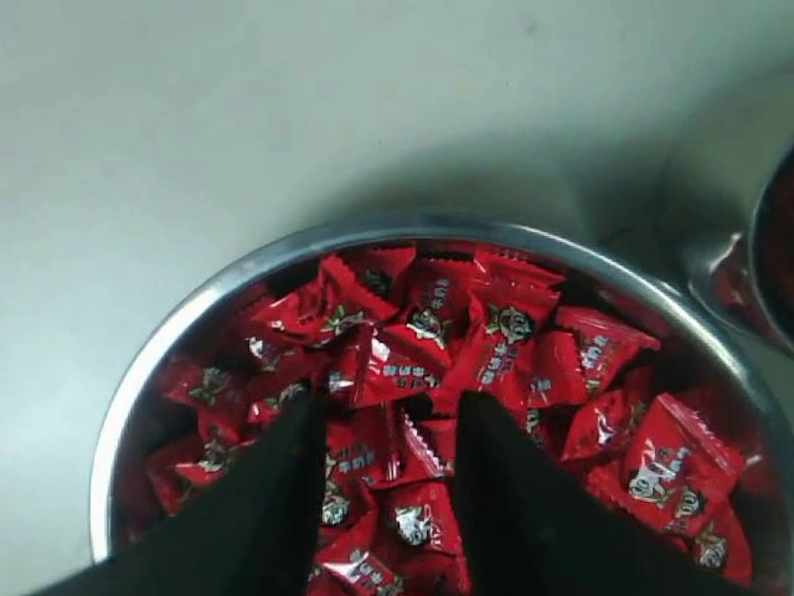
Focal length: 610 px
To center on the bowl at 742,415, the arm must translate right.
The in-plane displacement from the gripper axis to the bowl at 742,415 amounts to 4.0 inches right and 1.2 inches down.
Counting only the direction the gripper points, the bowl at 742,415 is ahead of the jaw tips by 2.0 inches.
